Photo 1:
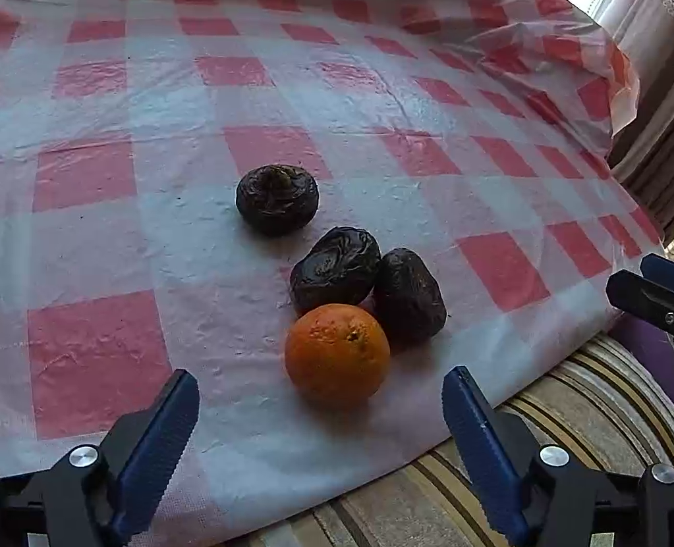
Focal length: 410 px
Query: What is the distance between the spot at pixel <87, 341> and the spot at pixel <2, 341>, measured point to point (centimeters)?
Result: Around 4 centimetres, point to point.
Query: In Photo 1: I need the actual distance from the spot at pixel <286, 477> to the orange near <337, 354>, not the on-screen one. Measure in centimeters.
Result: Looks like 5 centimetres.
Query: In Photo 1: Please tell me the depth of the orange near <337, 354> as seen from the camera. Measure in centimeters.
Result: The depth is 13 centimetres.
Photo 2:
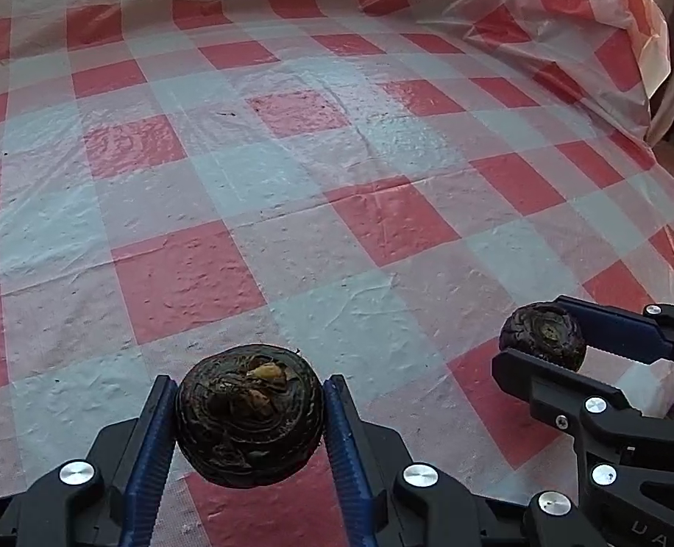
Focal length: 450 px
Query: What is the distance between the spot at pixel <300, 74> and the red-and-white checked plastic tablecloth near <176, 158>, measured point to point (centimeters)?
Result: Roughly 15 centimetres in a straight line.
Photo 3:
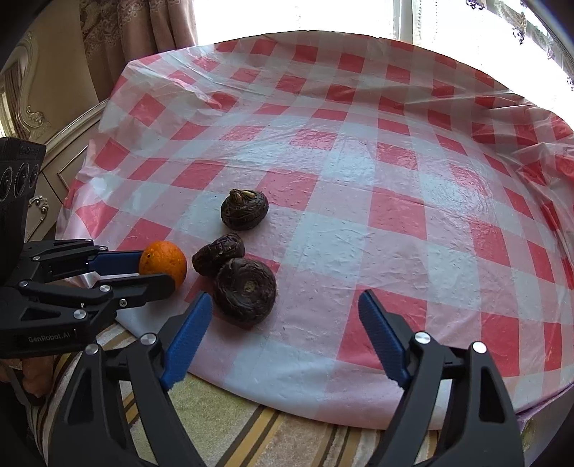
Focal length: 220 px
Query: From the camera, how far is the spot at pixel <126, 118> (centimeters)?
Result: About 29 centimetres from the camera.
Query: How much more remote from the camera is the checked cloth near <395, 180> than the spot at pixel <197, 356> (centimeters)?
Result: Just about 10 centimetres.
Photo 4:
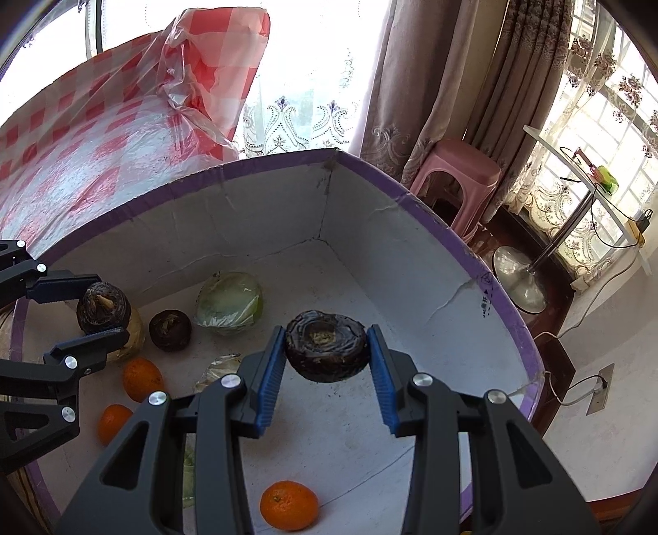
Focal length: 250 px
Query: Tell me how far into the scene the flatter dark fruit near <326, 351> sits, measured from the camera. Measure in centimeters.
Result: The depth is 10 centimetres.
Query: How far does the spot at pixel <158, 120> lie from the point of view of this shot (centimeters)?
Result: The depth is 24 centimetres.
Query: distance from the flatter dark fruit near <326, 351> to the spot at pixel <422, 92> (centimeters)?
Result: 94 centimetres
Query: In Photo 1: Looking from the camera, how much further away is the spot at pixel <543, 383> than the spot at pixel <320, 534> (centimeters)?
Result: Roughly 8 centimetres.
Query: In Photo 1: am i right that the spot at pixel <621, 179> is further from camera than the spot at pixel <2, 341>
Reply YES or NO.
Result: YES
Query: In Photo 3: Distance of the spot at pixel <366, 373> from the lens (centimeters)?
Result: I'd estimate 11 centimetres.
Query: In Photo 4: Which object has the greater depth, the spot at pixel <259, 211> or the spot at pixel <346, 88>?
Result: The spot at pixel <346, 88> is more distant.
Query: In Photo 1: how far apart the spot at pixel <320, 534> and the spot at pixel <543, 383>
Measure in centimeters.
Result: It comes to 15 centimetres.
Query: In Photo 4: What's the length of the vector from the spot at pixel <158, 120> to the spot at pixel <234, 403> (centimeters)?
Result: About 35 centimetres apart.
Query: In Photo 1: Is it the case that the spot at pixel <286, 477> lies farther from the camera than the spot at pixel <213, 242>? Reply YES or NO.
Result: NO
